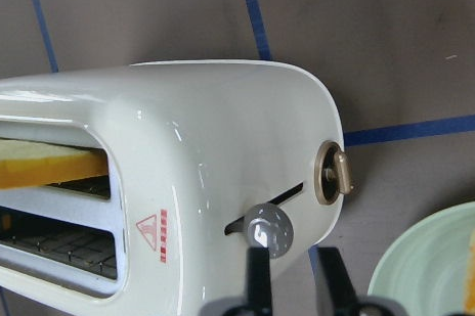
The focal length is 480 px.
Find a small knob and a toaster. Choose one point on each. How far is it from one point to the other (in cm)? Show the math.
Small knob: pixel (268, 225), depth ~ 20.3 cm
Toaster: pixel (214, 145), depth ~ 20.7 cm
Gap in the image plane ~ 4.1 cm
Depth gap = 20.7 - 20.3 = 0.4 cm
Straight-line distance = sqrt(gap in the image plane**2 + depth gap**2) = sqrt(4.1**2 + 0.4**2) = 4.1 cm
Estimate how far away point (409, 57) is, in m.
0.300
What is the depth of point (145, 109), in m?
0.205
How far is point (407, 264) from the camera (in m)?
0.317
